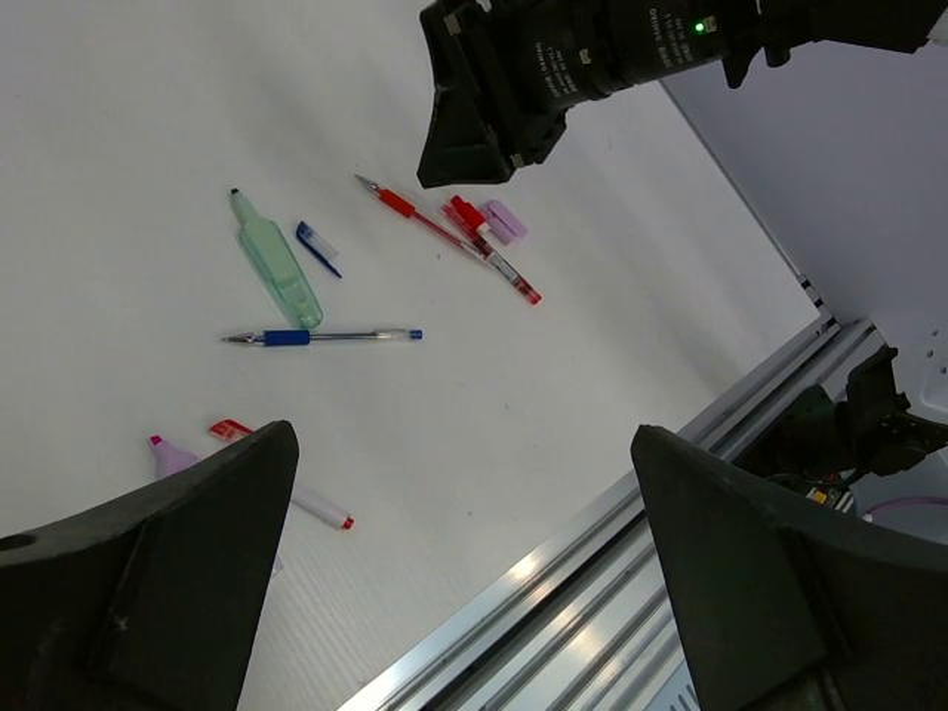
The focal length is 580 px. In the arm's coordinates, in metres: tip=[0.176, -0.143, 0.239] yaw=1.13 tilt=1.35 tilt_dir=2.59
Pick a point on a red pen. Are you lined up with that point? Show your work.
Red pen: pixel (462, 214)
Going straight down, the gripper lands at: (291, 550)
Error right in the image ≈ 0.101 m
Error up in the image ≈ 0.281 m
Image right, in the arm's axes = (cos(yaw), sin(yaw)) = (cos(1.13), sin(1.13)) = (0.427, 0.904)
Image up, in the arm's axes = (-sin(yaw), cos(yaw)) = (-0.904, 0.427)
Move = error right × image right + error up × image up = 0.101 × (0.427, 0.904) + 0.281 × (-0.904, 0.427) = (-0.211, 0.211) m
Goal = tip + move = (0.176, -0.143) + (-0.211, 0.211) = (-0.035, 0.068) m
Distance to move = √((-0.211)² + 0.211²) = 0.298 m
Lined up (within 0.02 m)? 0.298 ≥ 0.02, so no
